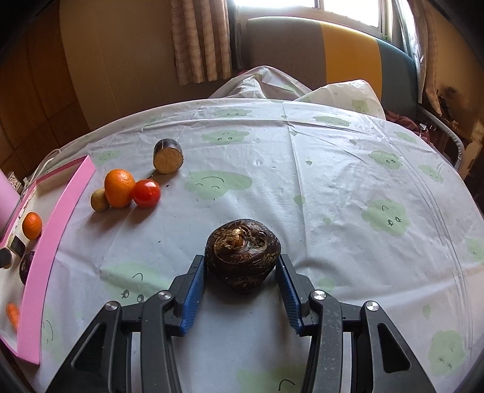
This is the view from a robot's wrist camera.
Reading the scene right to left like a line of text, which comes first, the tomato @ (146, 193) or the dark taro root?
the dark taro root
If only the right half of the picture were kept, would the kiwi be cropped out?
yes
To slide the kiwi until it touches the dark taro root, which way, left or right, must the kiwi be pushed as seen in the image?
right
If a function returns true when its first argument is farther from the camera, does `check(the dark taro root, the kiwi)` return true?
no
